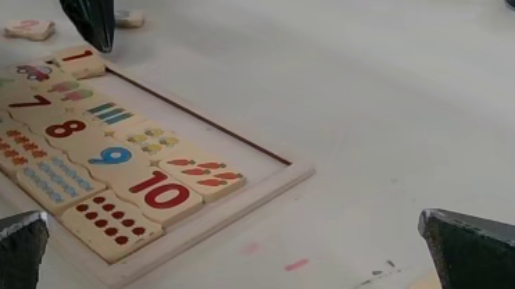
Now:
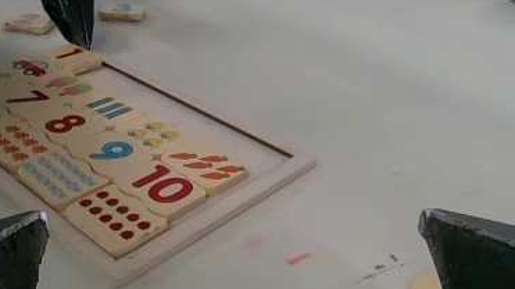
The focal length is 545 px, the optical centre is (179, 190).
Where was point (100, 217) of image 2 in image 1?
[96, 222]
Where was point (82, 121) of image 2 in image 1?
[82, 126]
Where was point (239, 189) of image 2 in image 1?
[236, 196]
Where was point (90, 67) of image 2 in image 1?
[92, 73]
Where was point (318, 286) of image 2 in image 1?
out of view
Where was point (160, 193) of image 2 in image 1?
[156, 199]
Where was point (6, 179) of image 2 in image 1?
[5, 185]
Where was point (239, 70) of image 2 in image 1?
[238, 75]
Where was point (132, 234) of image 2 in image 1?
[127, 239]
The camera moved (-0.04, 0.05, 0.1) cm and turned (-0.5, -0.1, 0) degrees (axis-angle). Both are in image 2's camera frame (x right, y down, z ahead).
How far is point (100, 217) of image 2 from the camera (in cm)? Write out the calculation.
Match in image 1: (96, 222)
Lens distortion: small
With the camera's turn undone = (96, 222) rotated by (0.5, 0.1, 0) degrees = (97, 217)
Disparity in x = 97 − 100 = -3 px, too small to triangulate
Depth by eye ≈ 22.4 cm
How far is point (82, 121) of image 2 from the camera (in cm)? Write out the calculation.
Match in image 1: (82, 126)
Lens distortion: small
With the camera's turn undone = (82, 126) rotated by (0.5, 0.1, 0) degrees = (83, 121)
Disparity in x = 83 − 82 = 1 px, too small to triangulate
Depth by eye ≈ 28.7 cm
